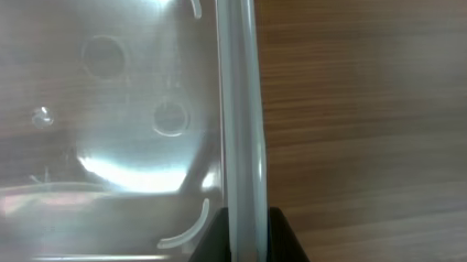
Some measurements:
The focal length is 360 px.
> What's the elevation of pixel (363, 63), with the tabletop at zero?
0.0 cm.
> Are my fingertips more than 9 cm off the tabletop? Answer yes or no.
Yes.
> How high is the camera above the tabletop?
22.1 cm.
